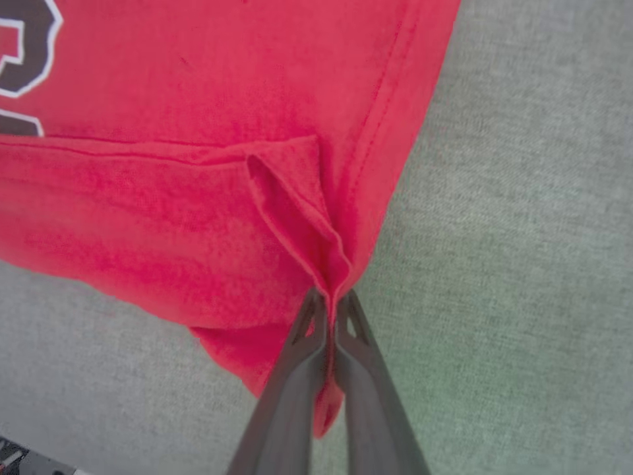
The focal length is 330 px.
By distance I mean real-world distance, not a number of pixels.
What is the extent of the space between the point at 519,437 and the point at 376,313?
2.50 inches

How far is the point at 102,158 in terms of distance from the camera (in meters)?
0.119

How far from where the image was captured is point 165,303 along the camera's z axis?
0.124 meters

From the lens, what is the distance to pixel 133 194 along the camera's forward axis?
119 mm

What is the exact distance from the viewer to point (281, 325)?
11.2cm

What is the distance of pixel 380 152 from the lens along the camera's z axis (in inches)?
3.97

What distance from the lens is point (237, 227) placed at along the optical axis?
0.369ft

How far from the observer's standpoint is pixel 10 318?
0.469 ft

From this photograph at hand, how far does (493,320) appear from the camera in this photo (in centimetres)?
10.6

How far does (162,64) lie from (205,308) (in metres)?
0.088

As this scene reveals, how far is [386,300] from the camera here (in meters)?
0.112

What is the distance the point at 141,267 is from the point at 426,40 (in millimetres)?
126

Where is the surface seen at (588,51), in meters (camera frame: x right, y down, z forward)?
(0.089, -0.061, 0.100)

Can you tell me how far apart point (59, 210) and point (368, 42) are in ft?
0.420

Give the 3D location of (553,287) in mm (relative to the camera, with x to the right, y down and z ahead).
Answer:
(77, 16, 103)

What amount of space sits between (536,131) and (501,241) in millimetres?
37

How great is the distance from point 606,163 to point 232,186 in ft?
0.400

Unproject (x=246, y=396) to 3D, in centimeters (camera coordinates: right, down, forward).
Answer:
(-2.6, 6.0, 12.4)
